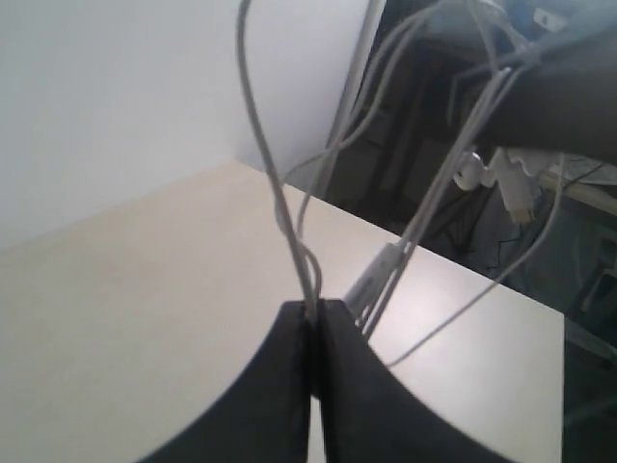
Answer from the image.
1. So how far away from us is the surface at (x=473, y=399) in this picture in millimeters?
585 mm or so.
2. Check if the surface at (x=103, y=126) is closer to camera than the surface at (x=353, y=23). True or false?
True.
3. The surface at (x=228, y=358): how much farther than the surface at (x=267, y=403) in millimeters?
Just about 471 mm.
4. Calculate the distance from the surface at (x=473, y=399) to the surface at (x=103, y=126). (in millimeters)
Estimated: 608 mm.
5. Which has the lower depth value, the surface at (x=173, y=227) or the surface at (x=454, y=241)?
The surface at (x=173, y=227) is the nearer one.
